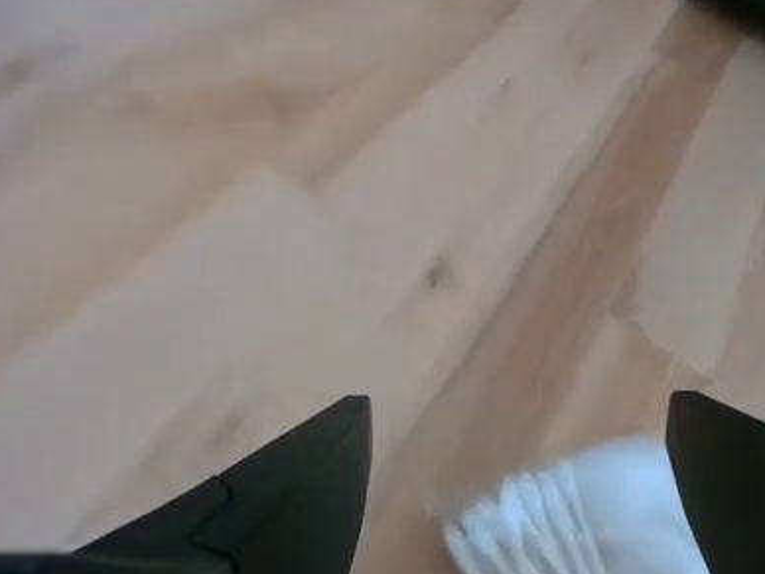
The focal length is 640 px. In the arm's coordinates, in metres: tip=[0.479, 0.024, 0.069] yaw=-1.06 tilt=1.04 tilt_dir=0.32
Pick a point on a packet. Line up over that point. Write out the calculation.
Packet: at (594, 549)
Going straight down, the gripper lands at: (420, 550)
Gap right in the picture ≈ 0.041 m
Gap up in the picture ≈ -0.001 m
Picture right, in the arm's axes = (cos(yaw), sin(yaw)) = (cos(-1.06), sin(-1.06)) = (0.489, -0.872)
Picture up, in the arm's axes = (-sin(yaw), cos(yaw)) = (0.872, 0.489)
Move = gap right · picture right + gap up · picture up = 0.041 · (0.489, -0.872) + (-0.001) · (0.872, 0.489) = (0.019, -0.036) m
Goal = tip + move = (0.479, 0.024) + (0.019, -0.036) = (0.498, -0.012) m
Length of the move = √(0.019² + (-0.036)²) = 0.041 m
Lined up before moving (within 0.02 m)? 0.041 ≥ 0.02, so no
